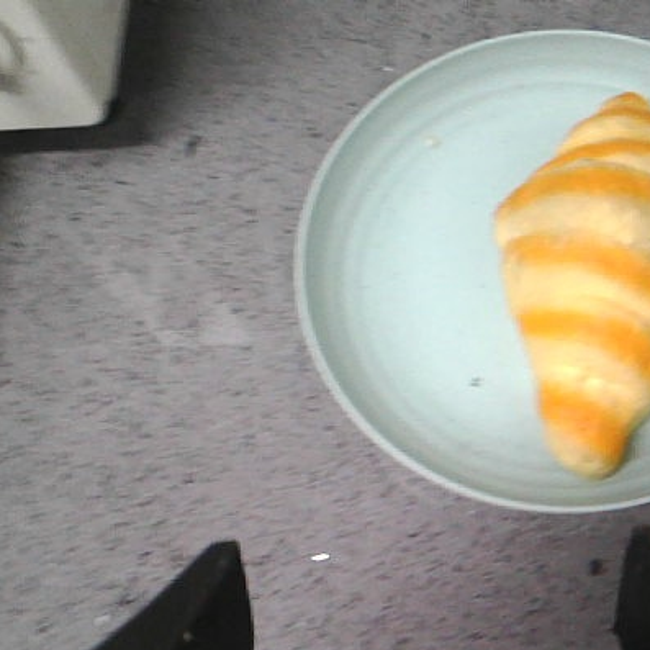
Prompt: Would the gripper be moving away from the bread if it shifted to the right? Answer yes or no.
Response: no

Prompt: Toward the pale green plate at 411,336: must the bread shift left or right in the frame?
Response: left

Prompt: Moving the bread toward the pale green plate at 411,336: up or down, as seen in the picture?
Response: down

